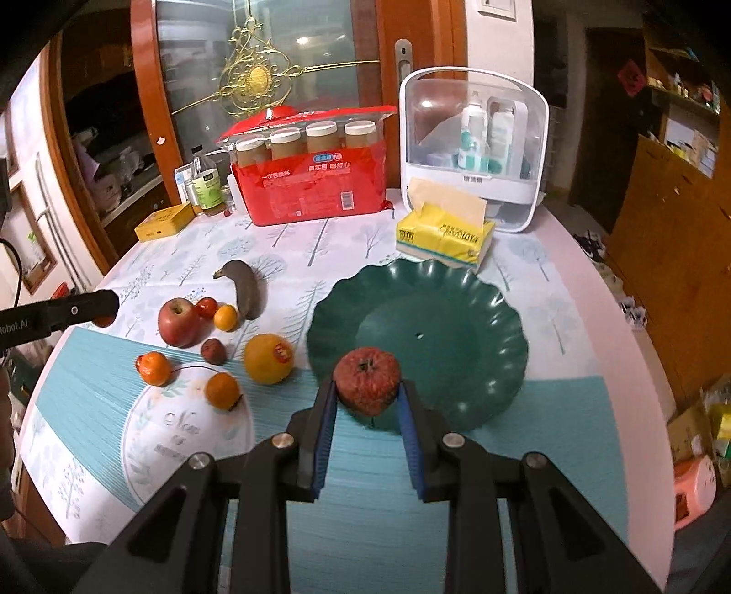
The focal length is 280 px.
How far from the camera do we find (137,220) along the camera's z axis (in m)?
1.142

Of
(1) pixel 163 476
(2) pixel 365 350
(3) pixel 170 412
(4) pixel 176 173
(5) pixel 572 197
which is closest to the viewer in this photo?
(2) pixel 365 350

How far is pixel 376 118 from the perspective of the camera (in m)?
0.398

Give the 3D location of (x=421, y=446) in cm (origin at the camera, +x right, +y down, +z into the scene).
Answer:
(1.6, 3.8, 7.3)

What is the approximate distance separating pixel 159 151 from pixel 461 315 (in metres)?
0.936

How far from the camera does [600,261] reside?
4.960 feet

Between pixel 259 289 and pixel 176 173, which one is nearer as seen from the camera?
pixel 259 289

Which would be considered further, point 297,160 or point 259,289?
point 297,160

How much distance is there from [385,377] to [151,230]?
0.798 metres

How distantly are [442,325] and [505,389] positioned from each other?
0.354 ft

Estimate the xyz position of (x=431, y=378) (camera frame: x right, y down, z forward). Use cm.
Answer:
(6.5, 6.4, 26.9)

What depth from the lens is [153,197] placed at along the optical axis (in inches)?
48.48

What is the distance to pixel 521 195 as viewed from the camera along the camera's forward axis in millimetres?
388

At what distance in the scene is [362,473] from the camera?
8.46 inches

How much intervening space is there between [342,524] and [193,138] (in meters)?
0.914

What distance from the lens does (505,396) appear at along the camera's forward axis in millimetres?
227

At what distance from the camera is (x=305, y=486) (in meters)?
0.061
